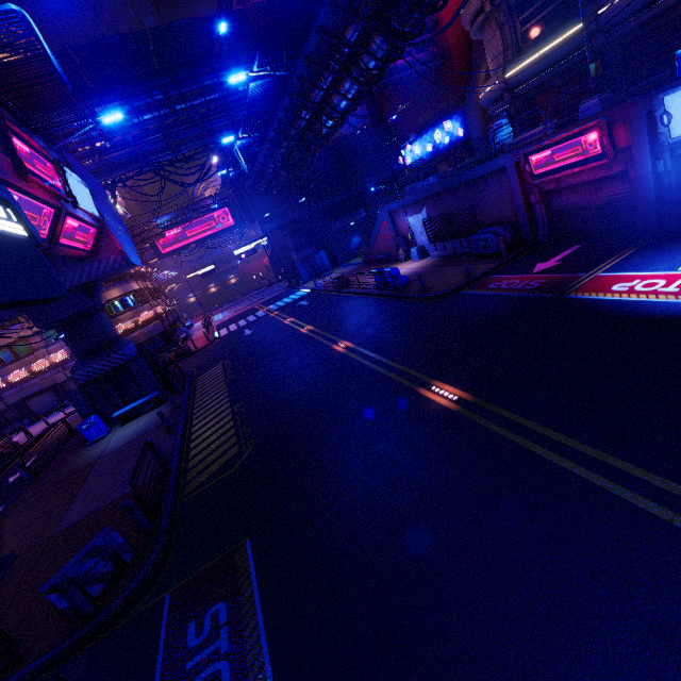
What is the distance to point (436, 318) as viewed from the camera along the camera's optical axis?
14.4 meters

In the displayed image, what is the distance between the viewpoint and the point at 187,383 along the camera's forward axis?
20.9 m

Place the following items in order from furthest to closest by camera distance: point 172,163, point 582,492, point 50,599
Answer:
point 172,163 > point 50,599 > point 582,492

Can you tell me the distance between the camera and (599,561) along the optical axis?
4.45m

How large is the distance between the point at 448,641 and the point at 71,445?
22.0 metres

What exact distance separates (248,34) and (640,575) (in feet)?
109

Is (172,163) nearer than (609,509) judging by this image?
No

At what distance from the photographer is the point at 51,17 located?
2808 inches

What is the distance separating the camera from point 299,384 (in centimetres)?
1399

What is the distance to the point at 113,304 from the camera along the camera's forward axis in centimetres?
3209

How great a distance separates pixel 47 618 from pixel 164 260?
56.3 m

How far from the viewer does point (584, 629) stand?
3920 millimetres

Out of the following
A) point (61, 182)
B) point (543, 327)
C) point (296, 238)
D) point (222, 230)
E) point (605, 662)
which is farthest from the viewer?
point (222, 230)

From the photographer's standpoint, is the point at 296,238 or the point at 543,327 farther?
the point at 296,238

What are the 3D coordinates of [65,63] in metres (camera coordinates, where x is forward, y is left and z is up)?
(19.59, 15.83, 15.95)

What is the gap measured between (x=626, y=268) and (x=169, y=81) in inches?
1193

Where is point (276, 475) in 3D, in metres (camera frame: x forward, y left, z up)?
(9.03, 1.71, -3.57)

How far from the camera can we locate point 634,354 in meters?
7.62

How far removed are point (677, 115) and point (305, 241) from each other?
34946 mm

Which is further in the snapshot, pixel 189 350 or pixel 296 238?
pixel 296 238

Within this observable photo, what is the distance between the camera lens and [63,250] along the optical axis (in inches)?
542

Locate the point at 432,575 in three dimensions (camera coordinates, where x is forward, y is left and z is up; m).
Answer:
(5.14, -1.39, -3.54)

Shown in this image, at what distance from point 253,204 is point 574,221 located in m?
31.7
